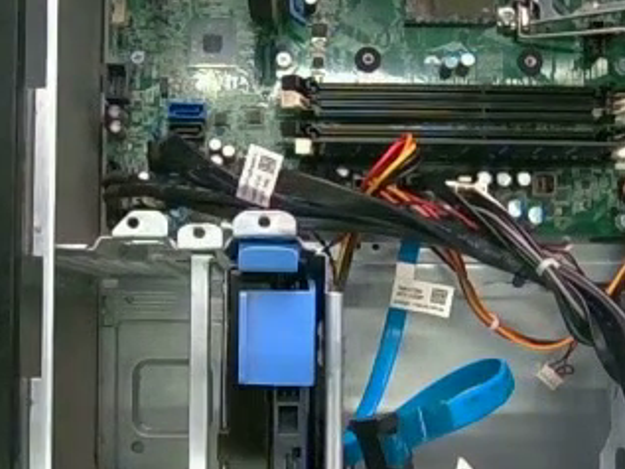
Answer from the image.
Question: how far past the spot at pixel (245, 235) is the spot at pixel (154, 158), depth-wise
Answer in cm. Digits only.
Answer: 11

Question: Which one's nearer, the disk at (269, 337) or the spot at pixel (584, 182)?
Answer: disk at (269, 337)

Question: What's the distance to the spot at pixel (580, 391) from the camera position, in cm? Digits only.
Answer: 37

